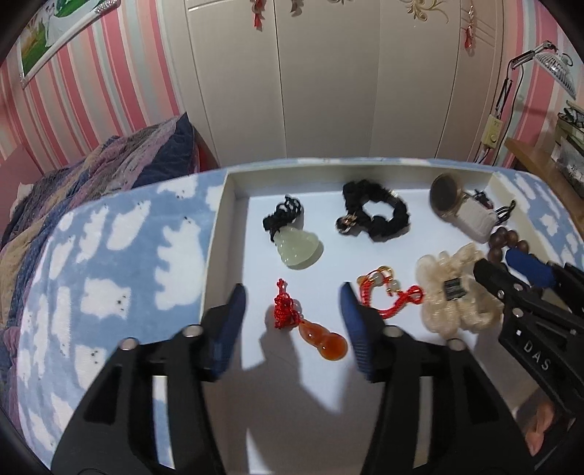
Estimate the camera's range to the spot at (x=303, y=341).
~133 mm.
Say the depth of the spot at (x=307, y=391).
~112 mm.
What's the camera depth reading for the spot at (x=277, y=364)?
~124 mm.
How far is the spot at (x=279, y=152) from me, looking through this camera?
~963 mm.
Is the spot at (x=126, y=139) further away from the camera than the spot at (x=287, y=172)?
Yes.
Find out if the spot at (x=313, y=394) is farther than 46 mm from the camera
Yes.
